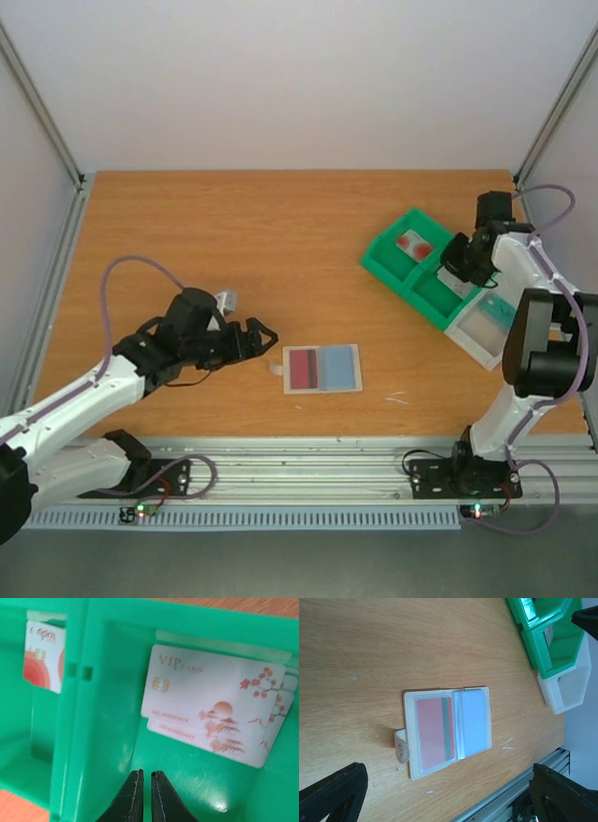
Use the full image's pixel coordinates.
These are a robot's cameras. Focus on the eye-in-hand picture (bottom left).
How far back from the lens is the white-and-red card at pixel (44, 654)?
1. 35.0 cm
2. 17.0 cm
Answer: 2.
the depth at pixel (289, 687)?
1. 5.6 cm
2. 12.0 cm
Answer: 2.
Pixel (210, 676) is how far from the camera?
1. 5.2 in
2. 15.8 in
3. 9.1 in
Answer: 1.
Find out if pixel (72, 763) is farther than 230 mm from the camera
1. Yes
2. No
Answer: 2.
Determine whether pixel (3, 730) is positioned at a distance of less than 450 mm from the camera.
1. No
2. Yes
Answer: 2.
